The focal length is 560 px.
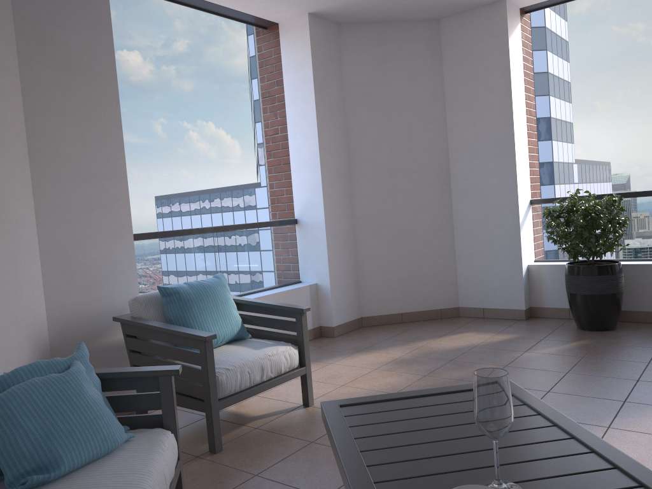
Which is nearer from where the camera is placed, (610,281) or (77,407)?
(77,407)

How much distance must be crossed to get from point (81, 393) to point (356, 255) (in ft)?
12.3

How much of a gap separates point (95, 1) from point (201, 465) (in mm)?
2717

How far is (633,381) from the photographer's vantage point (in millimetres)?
3339

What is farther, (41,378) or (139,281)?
(139,281)

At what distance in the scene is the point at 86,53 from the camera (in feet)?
10.9

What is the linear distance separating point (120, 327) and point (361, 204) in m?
2.70

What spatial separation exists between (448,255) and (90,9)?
3725 millimetres

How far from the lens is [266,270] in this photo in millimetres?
4959

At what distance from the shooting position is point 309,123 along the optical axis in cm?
507

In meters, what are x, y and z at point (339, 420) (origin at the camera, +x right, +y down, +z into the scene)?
(0.04, 0.57, 1.82)

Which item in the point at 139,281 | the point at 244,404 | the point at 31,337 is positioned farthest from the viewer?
the point at 139,281

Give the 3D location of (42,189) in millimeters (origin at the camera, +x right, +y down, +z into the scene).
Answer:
(-1556, -303, 3105)

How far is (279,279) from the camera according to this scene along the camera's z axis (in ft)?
16.7

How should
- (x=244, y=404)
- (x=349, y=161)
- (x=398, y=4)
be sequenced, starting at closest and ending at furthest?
(x=244, y=404) → (x=398, y=4) → (x=349, y=161)

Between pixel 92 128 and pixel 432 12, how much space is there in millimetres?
3351

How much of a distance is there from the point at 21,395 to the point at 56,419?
0.13 meters

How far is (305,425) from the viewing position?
3.07 meters

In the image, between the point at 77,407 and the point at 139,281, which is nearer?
the point at 77,407

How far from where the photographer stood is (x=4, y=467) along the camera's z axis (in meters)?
1.63

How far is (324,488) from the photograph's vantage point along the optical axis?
235 centimetres

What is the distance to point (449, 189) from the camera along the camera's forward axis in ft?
18.1

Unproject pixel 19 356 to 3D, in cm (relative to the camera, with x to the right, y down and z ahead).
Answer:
(-148, 54, 272)
